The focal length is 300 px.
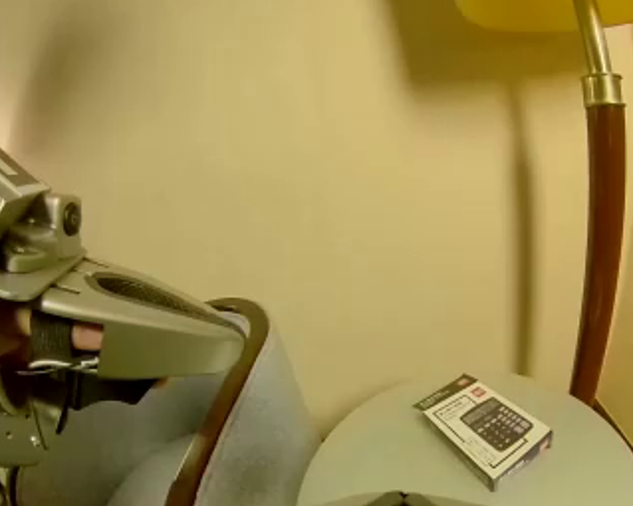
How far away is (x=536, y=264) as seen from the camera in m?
0.660

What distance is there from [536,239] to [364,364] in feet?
1.999

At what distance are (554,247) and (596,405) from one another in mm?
681

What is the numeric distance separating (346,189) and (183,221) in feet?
1.456

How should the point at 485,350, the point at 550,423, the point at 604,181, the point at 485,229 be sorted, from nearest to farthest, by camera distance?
the point at 550,423 < the point at 604,181 < the point at 485,229 < the point at 485,350

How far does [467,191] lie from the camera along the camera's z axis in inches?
26.26

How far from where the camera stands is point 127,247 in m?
0.902

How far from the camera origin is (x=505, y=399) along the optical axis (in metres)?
0.351

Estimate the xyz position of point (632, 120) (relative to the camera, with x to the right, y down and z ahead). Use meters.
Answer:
(0.751, -0.418, 0.508)

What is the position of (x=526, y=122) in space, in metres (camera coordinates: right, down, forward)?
(0.460, -0.340, 0.594)

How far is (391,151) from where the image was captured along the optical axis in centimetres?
68.7

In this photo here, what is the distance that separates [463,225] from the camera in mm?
687

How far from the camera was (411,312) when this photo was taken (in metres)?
0.772

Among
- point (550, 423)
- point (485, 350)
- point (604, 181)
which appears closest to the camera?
point (550, 423)

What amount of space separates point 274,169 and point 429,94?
391 millimetres

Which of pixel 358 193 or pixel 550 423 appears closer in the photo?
pixel 550 423

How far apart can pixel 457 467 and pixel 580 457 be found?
0.597 feet

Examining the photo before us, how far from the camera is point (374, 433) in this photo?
0.415 meters

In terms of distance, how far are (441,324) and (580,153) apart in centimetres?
58.8

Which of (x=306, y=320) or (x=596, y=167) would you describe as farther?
(x=306, y=320)

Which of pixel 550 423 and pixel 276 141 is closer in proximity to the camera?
pixel 550 423

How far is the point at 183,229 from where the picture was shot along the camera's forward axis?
0.849m

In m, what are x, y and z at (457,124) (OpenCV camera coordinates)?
(0.300, -0.311, 0.638)
